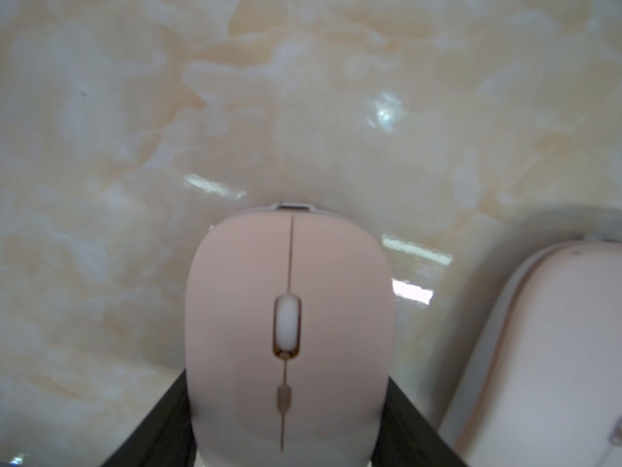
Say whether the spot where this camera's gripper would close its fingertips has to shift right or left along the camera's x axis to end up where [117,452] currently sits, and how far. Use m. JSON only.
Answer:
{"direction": "left", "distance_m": 0.030}

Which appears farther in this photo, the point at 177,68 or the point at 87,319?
the point at 87,319

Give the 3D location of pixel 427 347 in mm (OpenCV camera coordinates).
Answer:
(39, 37, 96)

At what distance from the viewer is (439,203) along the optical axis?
0.259 ft

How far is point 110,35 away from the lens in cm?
6.0

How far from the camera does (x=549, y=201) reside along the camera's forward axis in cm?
8.0

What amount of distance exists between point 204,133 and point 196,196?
1.7 centimetres

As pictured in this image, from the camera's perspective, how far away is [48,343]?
9.1 cm

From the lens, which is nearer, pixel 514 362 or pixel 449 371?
pixel 514 362

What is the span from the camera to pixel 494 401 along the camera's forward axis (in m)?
0.078

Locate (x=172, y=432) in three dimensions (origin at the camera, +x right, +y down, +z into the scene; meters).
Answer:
(-0.033, 0.044, 0.060)

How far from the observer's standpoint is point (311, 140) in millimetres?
71

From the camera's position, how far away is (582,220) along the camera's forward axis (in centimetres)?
8.3

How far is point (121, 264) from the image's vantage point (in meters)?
0.081

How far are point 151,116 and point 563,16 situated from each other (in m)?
0.102

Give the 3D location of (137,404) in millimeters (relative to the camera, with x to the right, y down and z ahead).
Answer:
(-72, 66, 103)

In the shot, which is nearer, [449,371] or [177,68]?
[177,68]

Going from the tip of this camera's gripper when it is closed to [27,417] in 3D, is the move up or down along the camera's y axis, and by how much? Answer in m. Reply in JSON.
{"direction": "down", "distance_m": 0.027}

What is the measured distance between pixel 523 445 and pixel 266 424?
7.0 centimetres

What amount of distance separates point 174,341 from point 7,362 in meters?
0.072

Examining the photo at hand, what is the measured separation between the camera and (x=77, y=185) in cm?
7.2

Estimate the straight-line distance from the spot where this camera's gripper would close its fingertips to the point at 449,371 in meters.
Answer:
0.059

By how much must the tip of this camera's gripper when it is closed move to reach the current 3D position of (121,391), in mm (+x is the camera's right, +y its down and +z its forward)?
(-68, 12, 4)

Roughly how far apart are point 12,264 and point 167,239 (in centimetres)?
5.7
